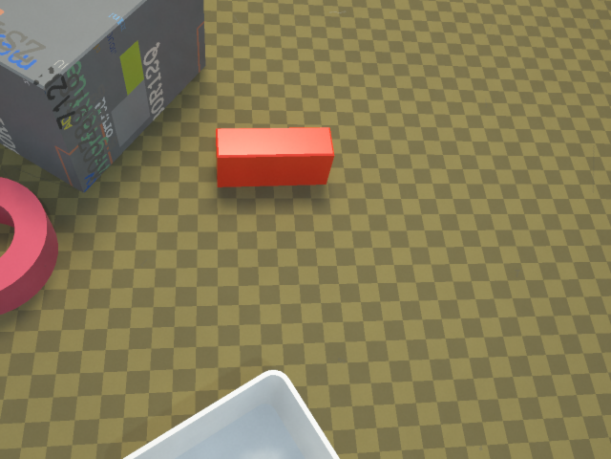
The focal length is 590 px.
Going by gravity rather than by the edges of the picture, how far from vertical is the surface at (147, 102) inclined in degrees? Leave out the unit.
0
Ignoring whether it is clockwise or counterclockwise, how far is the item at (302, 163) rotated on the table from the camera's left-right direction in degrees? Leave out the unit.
6
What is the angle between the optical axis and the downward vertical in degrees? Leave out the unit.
30
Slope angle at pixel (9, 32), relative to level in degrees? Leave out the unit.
0
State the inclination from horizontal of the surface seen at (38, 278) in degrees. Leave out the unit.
90
